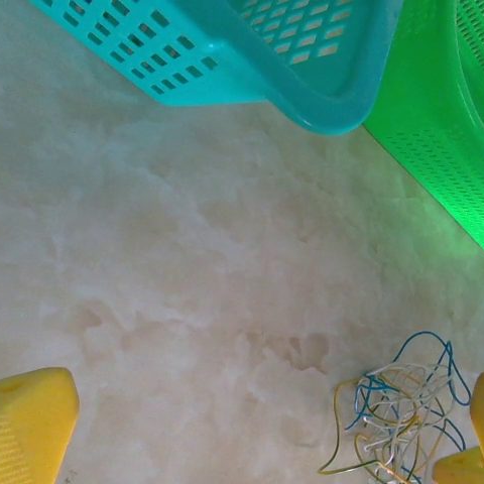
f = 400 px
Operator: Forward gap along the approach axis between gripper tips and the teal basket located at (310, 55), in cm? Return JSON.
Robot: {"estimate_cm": 11.6}
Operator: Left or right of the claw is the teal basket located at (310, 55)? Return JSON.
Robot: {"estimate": "right"}
